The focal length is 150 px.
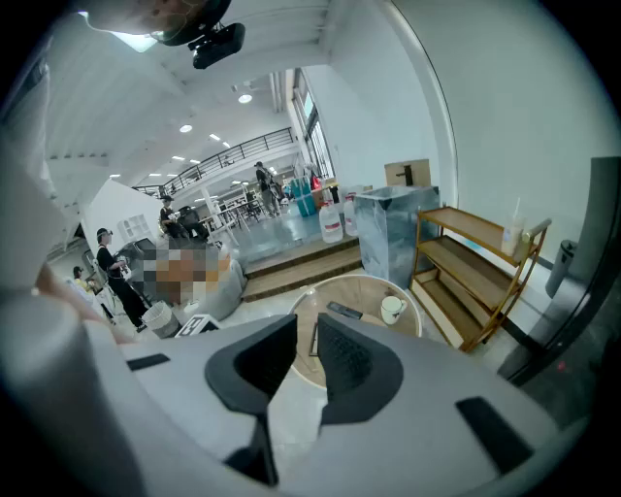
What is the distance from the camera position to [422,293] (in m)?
0.925

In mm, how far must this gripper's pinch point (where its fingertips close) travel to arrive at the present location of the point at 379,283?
725

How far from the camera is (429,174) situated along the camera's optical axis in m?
0.847

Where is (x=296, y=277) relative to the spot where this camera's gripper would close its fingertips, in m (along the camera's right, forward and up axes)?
(-0.142, 1.535, -0.295)

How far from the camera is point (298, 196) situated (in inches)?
125.41

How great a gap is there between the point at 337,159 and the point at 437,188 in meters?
2.202

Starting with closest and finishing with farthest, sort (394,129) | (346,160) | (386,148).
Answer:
(394,129) → (386,148) → (346,160)

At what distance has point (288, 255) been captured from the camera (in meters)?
1.952

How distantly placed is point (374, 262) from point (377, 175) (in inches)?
42.44

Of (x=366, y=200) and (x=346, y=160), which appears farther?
(x=346, y=160)

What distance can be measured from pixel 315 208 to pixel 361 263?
2.239 metres

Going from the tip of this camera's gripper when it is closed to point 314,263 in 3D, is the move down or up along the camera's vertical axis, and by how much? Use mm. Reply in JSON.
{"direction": "down", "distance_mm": 155}

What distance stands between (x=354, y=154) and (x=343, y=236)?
1210mm

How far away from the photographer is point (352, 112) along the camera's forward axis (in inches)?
56.65

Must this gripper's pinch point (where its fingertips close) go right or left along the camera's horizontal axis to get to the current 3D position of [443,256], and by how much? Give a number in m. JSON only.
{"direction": "right", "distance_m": 0.858}

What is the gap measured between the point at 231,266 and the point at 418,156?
209.8cm

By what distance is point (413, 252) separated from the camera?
919 mm

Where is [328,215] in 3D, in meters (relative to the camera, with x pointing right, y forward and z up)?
(0.228, 1.749, 0.370)

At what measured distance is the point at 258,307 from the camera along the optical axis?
4.811 feet

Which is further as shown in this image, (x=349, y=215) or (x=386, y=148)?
(x=349, y=215)

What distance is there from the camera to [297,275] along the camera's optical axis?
166.3cm

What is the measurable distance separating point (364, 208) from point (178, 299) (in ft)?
9.041

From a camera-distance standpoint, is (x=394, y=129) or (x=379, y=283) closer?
(x=379, y=283)

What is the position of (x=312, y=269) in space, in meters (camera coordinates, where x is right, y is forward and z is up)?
(0.039, 1.692, -0.266)

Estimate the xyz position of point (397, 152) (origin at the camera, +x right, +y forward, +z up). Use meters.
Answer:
(0.807, 1.100, 0.861)

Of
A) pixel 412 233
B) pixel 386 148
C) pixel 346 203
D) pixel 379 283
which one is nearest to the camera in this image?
pixel 379 283

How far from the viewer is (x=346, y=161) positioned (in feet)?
7.239
